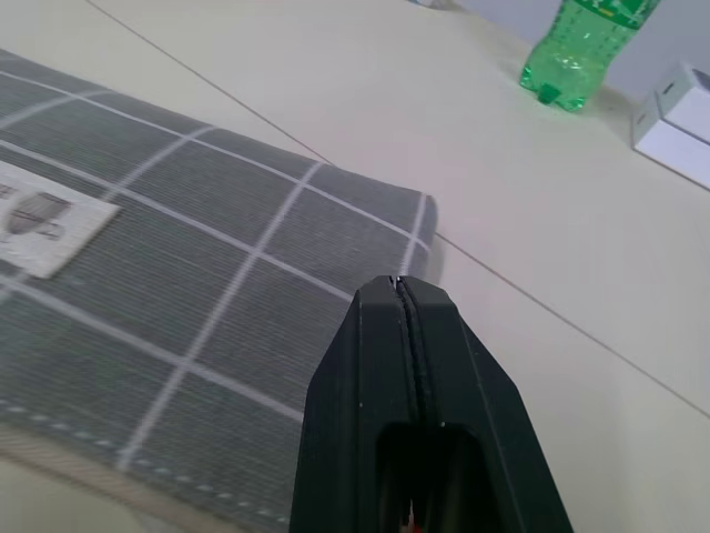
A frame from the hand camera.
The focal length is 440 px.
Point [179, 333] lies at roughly 0.109 m from the camera.
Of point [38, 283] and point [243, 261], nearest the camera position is point [38, 283].
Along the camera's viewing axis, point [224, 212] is 0.138 m out.
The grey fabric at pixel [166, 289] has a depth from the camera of 0.115 m.
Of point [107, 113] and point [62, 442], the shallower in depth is point [62, 442].
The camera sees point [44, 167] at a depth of 0.133 m.
